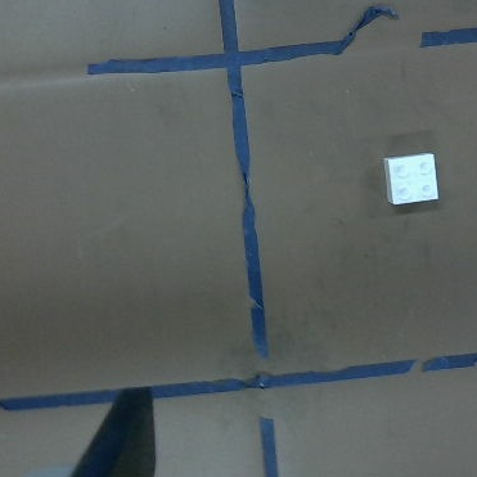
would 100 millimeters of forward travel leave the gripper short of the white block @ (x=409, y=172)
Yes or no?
Yes
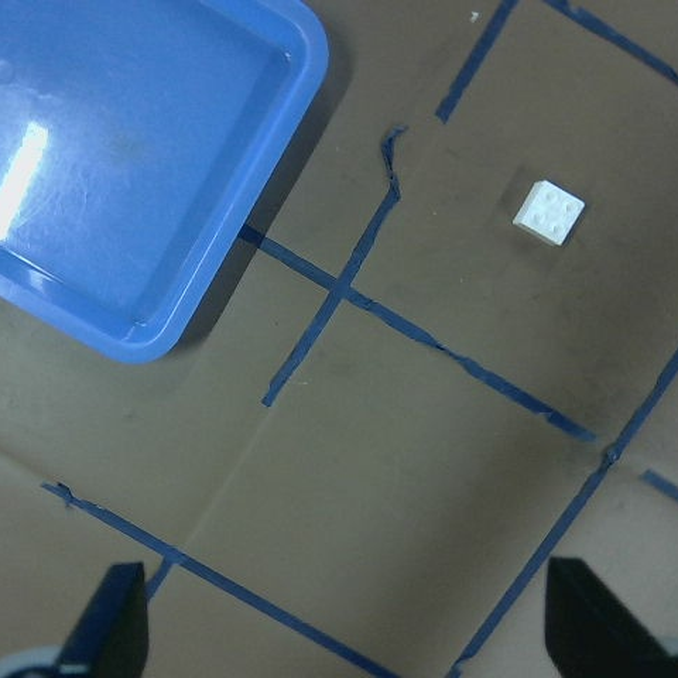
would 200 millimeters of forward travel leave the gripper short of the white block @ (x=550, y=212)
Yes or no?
Yes
